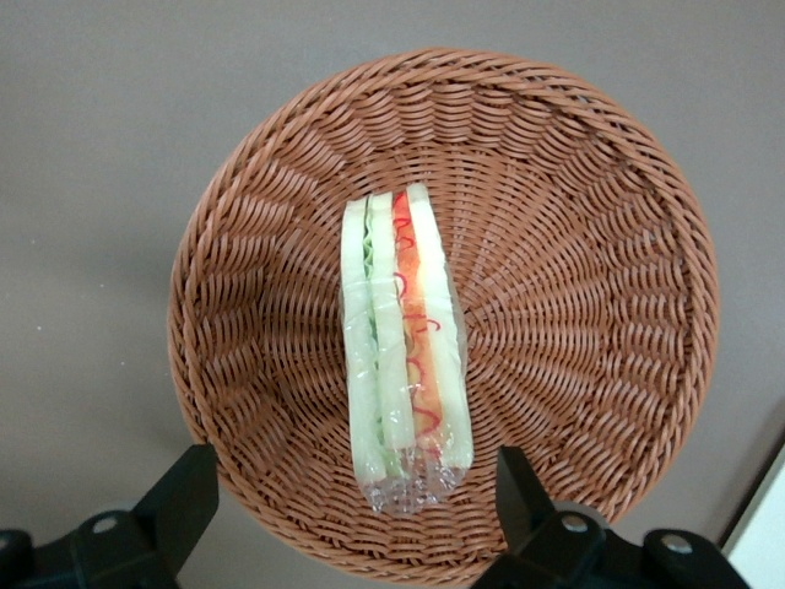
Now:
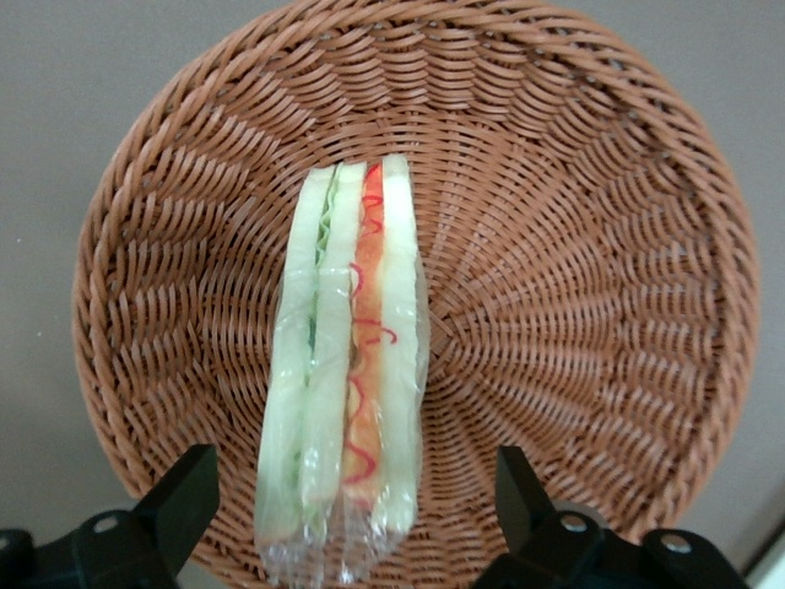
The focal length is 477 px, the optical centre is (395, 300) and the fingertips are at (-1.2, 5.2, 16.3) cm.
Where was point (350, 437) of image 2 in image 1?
[416, 402]
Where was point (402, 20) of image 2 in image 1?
[415, 82]
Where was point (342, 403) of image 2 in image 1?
[406, 378]
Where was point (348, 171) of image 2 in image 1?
[378, 200]
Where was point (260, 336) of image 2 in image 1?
[314, 344]
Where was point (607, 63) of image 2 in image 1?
[576, 98]
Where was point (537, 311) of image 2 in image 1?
[541, 298]
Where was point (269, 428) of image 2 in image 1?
[354, 403]
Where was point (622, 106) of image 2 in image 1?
[591, 129]
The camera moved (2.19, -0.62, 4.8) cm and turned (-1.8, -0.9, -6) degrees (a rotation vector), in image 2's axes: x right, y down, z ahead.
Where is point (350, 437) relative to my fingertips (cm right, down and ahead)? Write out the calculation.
Same point in image 1: (416, 402)
Lens distortion: small
With the camera's turn undone = (416, 402) rotated by (1.8, 0.9, 6) degrees = (413, 389)
Disparity in x = 413 - 350 = 63 px
Pixels from centre = 413 - 395 = 18 px
Depth = (focal length * move right - pixels from centre * move ahead) / disparity = (477 * 2.19 - 18 * 4.8) / 63 = (1044.63 - 86.4) / 63 = 958.23 / 63 = 15.2 cm
Right of the camera = (x - centre x) * depth / focal length = (350 - 395) * 15.2 / 477 = -1.4 cm
Down from the camera = (y - centre y) * depth / focal length = (437 - 300) * 15.2 / 477 = 4.4 cm
Offset = (right, down, depth) - fingertips = (-1.4, 4.4, 15.2) - (-1.2, 5.2, 16.3) = (-0.2, -0.8, -1.1) cm
Between the fingers? maybe
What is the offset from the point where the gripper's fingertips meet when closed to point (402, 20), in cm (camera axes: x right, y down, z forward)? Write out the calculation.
Same point in image 1: (415, 82)
Lens distortion: small
With the camera's turn undone = (415, 82) rotated by (1.8, 0.9, 6) degrees = (447, 67)
Disparity in y = 67 - 20 = 47 px
Pixels from centre = 67 - 300 = -233 px
Depth = (focal length * move down - pixels from centre * move ahead) / disparity = (477 * (-0.62) - (-233) * 4.8) / 47 = (-295.74 - (-1118.4)) / 47 = 822.66 / 47 = 17.5 cm
Right of the camera = (x - centre x) * depth / focal length = (402 - 395) * 17.5 / 477 = 0.3 cm
Down from the camera = (y - centre y) * depth / focal length = (20 - 300) * 17.5 / 477 = -10.3 cm
Offset = (right, down, depth) - fingertips = (0.3, -10.3, 17.5) - (-1.2, 5.2, 16.3) = (1.5, -15.5, 1.2) cm
Between the fingers? no
